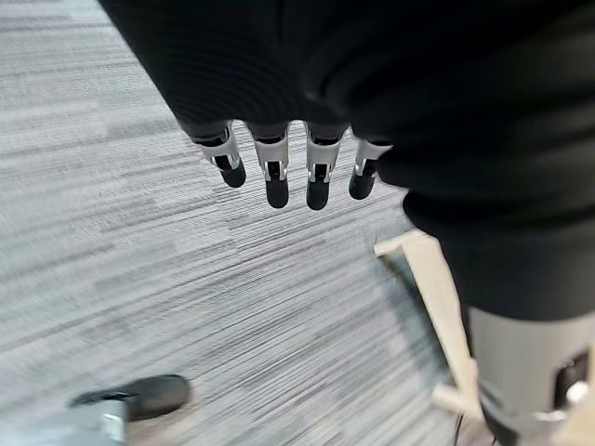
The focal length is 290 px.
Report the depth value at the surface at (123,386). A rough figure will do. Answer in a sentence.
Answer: The surface at (123,386) sits about 45cm away.
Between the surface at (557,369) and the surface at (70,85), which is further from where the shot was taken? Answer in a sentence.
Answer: The surface at (70,85) is more distant.
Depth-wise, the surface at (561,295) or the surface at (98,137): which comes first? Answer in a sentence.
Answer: The closer one is the surface at (561,295).
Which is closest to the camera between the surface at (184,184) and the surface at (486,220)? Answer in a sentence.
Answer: The surface at (486,220) is nearer the lens.
